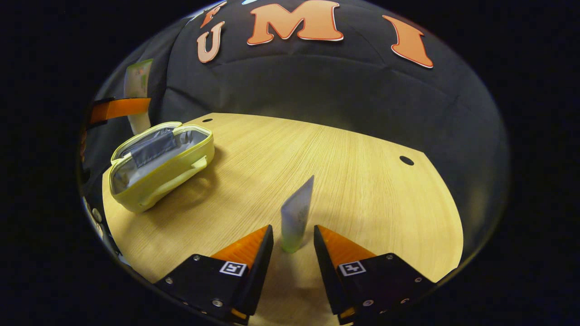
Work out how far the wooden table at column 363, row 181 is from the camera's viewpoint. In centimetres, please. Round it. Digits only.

29

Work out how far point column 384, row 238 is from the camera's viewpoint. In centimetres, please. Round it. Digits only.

17

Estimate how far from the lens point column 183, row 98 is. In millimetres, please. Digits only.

646

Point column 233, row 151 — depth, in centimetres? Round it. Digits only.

37

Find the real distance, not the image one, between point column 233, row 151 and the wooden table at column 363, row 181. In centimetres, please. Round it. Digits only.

33

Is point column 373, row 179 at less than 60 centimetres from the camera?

Yes.

